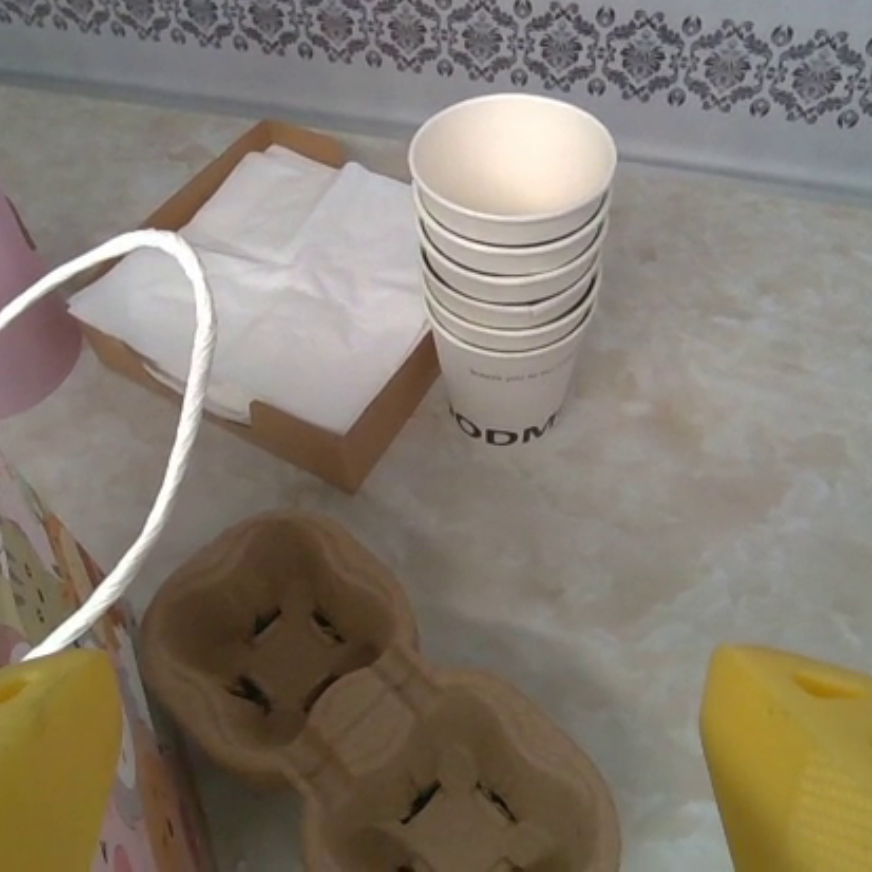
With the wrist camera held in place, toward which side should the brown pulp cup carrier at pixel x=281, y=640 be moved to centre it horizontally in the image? right
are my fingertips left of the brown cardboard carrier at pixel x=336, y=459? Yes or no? No.
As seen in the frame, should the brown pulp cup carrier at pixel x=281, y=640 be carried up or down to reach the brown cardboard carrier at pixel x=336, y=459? up
